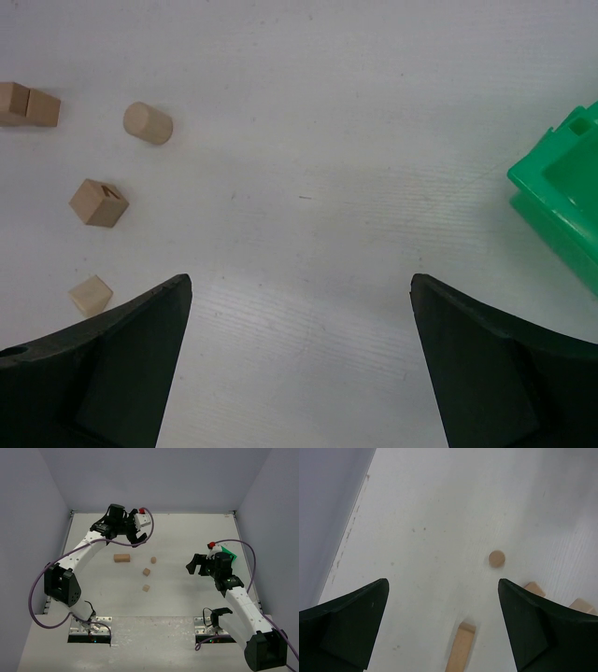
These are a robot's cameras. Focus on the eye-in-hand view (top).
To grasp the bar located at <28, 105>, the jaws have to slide left.
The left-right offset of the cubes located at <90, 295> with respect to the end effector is 19.3 cm to the left.
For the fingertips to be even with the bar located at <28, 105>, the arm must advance 24.2 cm.
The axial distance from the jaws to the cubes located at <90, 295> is 8.2 cm.
